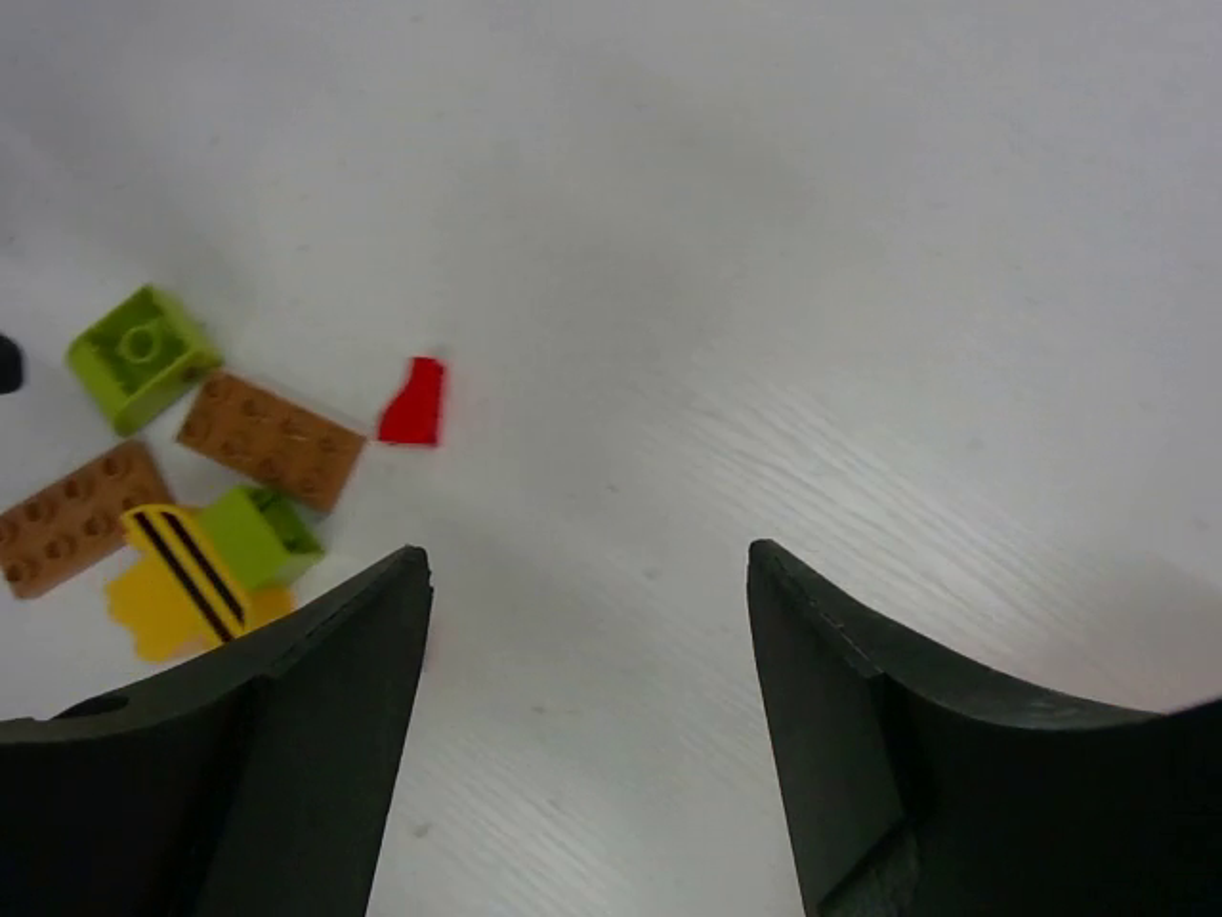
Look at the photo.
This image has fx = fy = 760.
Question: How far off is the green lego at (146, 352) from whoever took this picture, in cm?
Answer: Roughly 27.3 centimeters.

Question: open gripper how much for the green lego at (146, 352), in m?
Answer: Roughly 0.044 meters.

